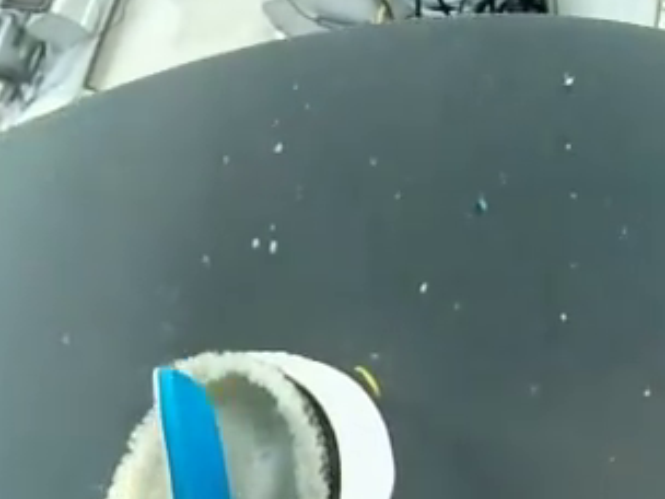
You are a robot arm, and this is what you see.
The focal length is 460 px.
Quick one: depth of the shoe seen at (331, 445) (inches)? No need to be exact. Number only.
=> 4
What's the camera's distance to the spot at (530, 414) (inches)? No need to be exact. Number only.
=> 5
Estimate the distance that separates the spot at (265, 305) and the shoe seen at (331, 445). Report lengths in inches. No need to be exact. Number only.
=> 3
